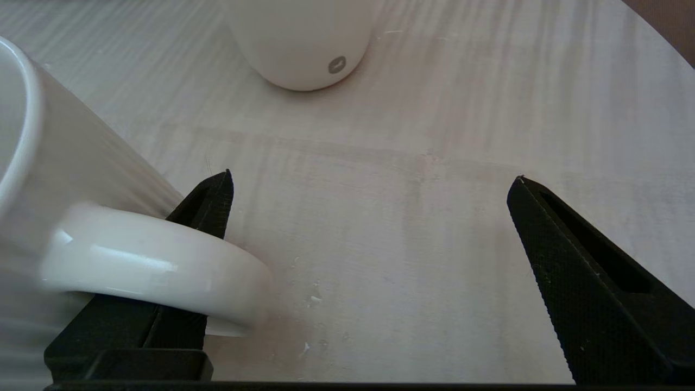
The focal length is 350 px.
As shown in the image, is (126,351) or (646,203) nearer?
(126,351)

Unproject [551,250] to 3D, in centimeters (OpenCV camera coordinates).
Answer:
(5.3, 1.4, 9.0)

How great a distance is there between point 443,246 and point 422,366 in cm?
4.7

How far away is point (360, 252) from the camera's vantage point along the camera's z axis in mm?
147

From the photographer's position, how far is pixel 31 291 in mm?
72

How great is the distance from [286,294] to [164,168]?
9.0cm

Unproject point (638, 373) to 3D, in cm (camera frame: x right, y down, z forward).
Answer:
(5.3, 3.3, 6.4)

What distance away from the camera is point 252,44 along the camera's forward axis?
156 mm

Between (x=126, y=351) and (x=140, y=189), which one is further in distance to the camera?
(x=140, y=189)

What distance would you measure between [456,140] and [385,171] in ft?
0.126

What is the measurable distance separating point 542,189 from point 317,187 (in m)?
0.094

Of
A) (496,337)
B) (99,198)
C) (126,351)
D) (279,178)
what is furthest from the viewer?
(279,178)

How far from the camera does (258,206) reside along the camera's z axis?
160 mm

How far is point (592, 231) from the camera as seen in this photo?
0.086 m

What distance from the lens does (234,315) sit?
90 mm

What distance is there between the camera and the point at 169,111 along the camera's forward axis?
0.186 meters

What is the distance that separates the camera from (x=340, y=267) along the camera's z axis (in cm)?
14.5
